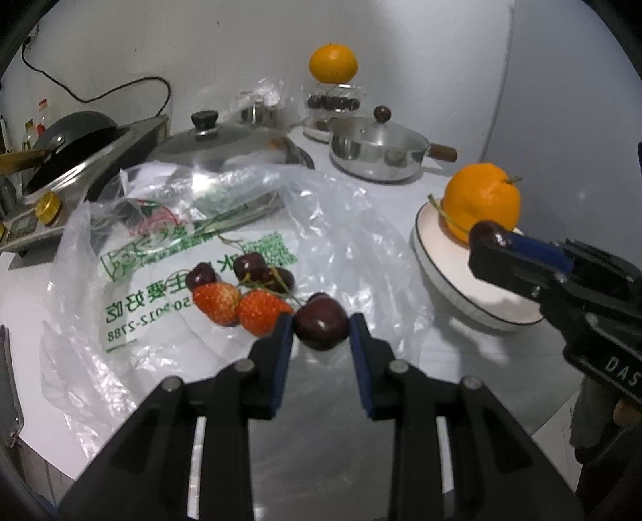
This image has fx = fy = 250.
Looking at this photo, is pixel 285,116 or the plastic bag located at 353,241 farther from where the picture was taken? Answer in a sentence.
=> In terms of distance to the camera, between pixel 285,116 and the plastic bag located at 353,241 the larger belongs to pixel 285,116.
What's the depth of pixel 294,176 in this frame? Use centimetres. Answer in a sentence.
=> Relative to the camera, pixel 294,176 sits at a depth of 20.7 cm.
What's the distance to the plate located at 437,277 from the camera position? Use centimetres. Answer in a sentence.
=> From the viewpoint of this photo, the plate located at 437,277 is 18.4 cm away.
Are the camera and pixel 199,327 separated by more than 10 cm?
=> Yes
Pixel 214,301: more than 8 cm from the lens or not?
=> Yes
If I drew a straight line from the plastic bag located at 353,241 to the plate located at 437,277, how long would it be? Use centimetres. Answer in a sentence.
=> The Euclidean distance from the plastic bag located at 353,241 to the plate located at 437,277 measures 7.6 cm.
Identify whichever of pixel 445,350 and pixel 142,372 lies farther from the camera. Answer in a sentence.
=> Of pixel 445,350 and pixel 142,372, the one with the larger depth is pixel 445,350.
